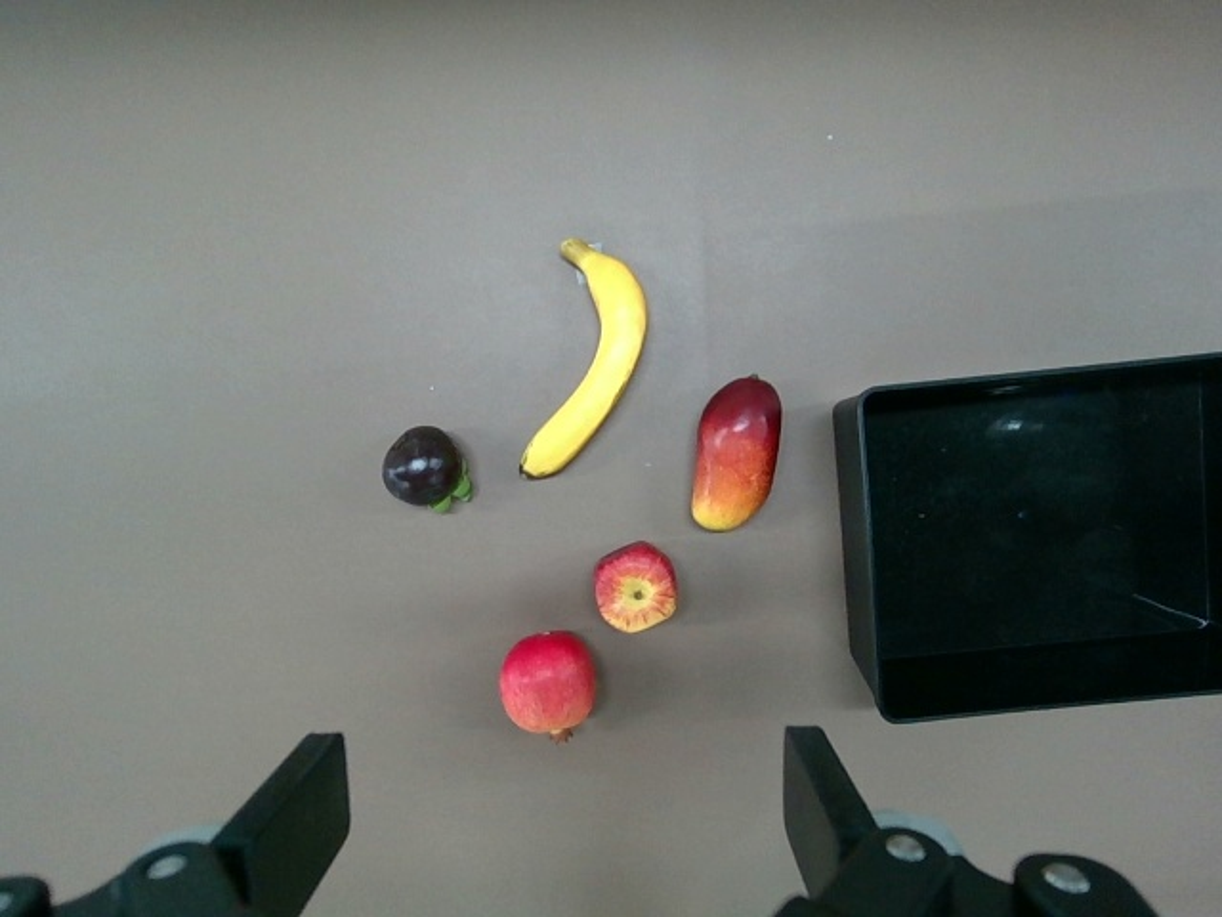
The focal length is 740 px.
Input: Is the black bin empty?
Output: Yes, it is.
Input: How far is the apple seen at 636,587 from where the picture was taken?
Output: 56.1 centimeters
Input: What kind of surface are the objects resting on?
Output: They are on a plain, flat, grey-brown surface.
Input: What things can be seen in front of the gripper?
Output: A banana, a mango, an apple, a pomegranate, a dark round fruit with green leaves, and a black bin.
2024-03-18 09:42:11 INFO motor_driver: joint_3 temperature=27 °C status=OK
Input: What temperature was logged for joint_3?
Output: 27 °C
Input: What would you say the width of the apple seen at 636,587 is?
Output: 6.2 centimeters
